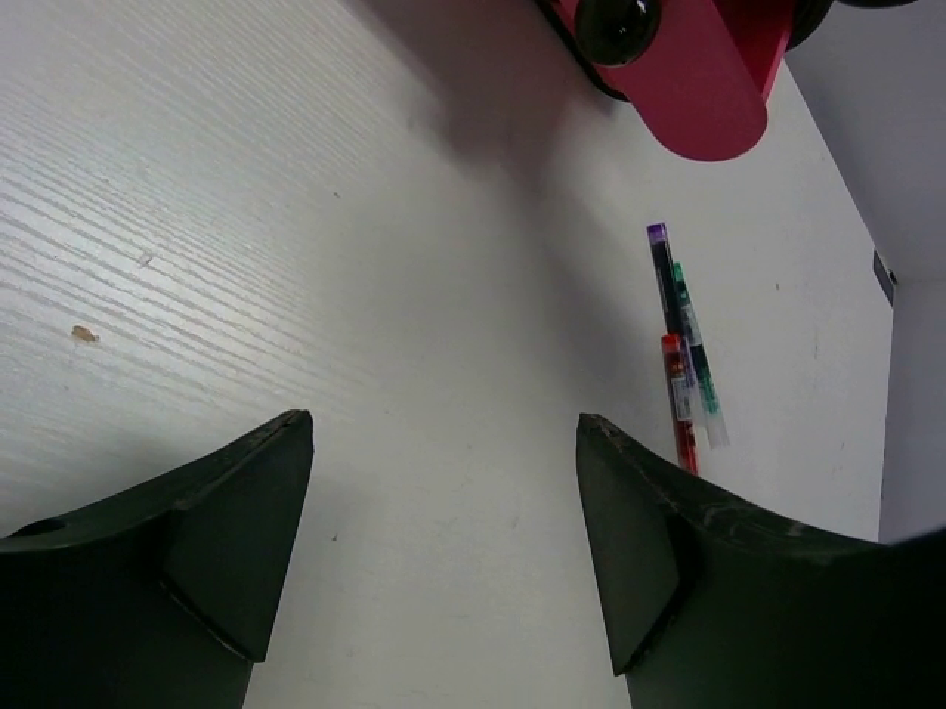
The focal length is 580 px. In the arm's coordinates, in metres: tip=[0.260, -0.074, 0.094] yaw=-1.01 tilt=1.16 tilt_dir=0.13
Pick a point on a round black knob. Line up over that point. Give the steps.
Round black knob: at (615, 30)
Going straight down, the gripper lands at: (287, 421)
Offset right in the picture ≈ 0.072 m
Offset up in the picture ≈ 0.140 m
Picture right, in the arm's axes = (cos(yaw), sin(yaw)) = (cos(-1.01), sin(-1.01)) = (0.532, -0.847)
Picture up, in the arm's axes = (-sin(yaw), cos(yaw)) = (0.847, 0.532)
Move = offset right × picture right + offset up × picture up = 0.072 × (0.532, -0.847) + 0.140 × (0.847, 0.532) = (0.157, 0.013) m
New position = tip + move = (0.260, -0.074) + (0.157, 0.013) = (0.417, -0.061) m
Length of the move = √(0.157² + 0.013²) = 0.158 m
Lined up before the move (within 0.02 m)? 0.158 ≥ 0.02, so no
